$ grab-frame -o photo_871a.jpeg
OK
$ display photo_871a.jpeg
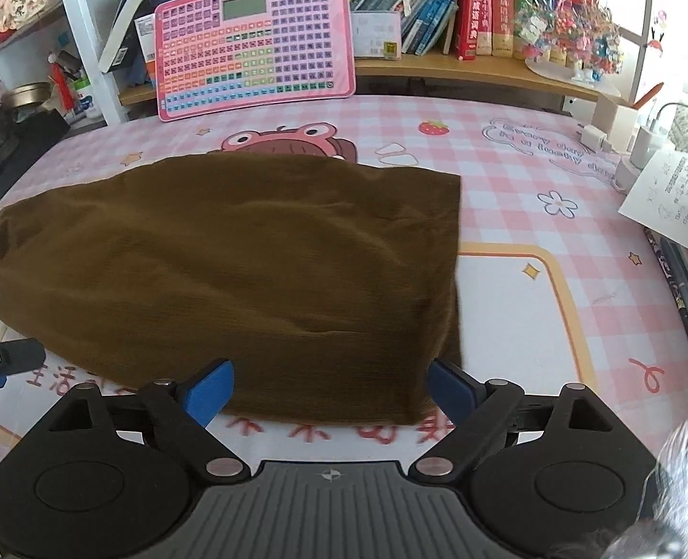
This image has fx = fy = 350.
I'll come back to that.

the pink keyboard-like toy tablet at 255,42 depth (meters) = 0.43
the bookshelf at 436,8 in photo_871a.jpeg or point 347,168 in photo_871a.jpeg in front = point 347,168 in photo_871a.jpeg
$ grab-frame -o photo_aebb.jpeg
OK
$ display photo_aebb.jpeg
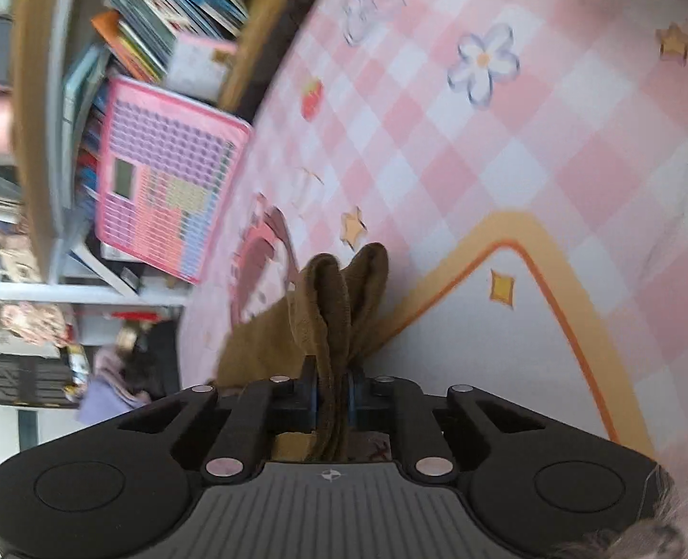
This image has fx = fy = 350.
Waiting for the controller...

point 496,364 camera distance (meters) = 0.13
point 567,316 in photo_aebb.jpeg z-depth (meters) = 0.11
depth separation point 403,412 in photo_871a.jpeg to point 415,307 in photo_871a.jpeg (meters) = 0.03
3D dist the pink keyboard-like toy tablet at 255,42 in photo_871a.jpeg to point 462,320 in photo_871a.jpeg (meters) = 0.47
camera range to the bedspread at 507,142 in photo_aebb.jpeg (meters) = 0.13
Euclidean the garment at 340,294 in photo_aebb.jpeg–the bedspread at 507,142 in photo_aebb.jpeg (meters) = 0.09
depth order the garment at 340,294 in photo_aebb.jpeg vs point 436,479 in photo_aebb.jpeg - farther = garment at 340,294 in photo_aebb.jpeg
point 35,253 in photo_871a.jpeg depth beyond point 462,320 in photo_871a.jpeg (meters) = 0.04
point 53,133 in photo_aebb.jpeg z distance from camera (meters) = 0.39
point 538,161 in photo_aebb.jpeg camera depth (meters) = 0.12
